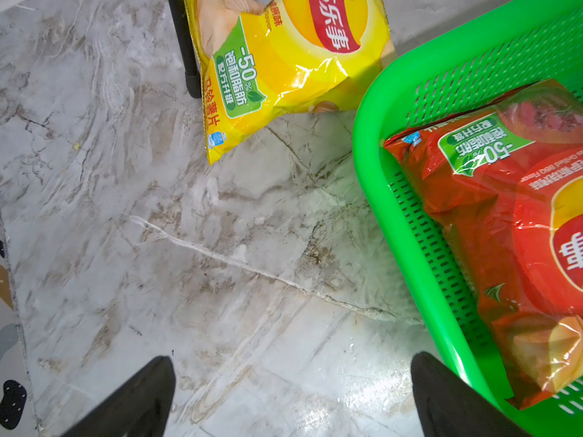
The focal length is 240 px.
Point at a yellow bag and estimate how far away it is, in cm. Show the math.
Pixel: (287, 68)
Edges: (201, 81), (395, 52)
Size in the image = √((395 − 201)² + (81 − 52)²) = 196 px
Physical size ≈ 17.1 cm
Distance = focal length × physical size / size in the image = 240 × 17.1 / 196 = 20.9 cm
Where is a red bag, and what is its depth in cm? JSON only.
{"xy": [533, 226], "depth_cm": 15.7}
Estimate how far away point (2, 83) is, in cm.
31.2
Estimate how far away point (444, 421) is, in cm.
7.5
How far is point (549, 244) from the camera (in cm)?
15.4
